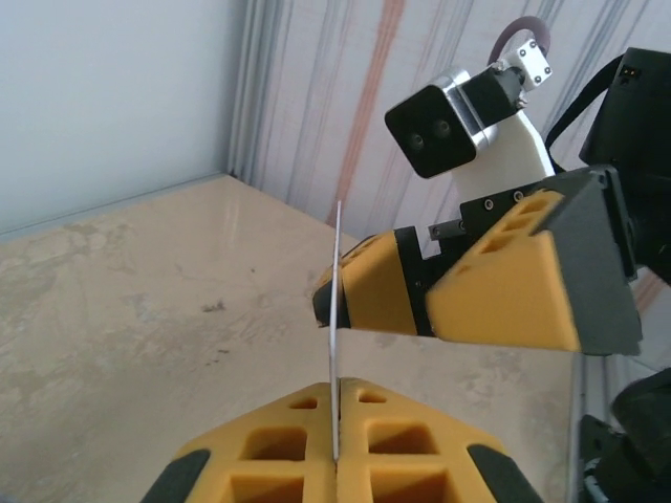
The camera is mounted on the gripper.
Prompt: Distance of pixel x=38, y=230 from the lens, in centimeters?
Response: 56.1 cm

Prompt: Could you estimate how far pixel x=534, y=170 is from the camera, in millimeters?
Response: 183 mm

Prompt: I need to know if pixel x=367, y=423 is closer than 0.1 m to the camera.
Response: yes

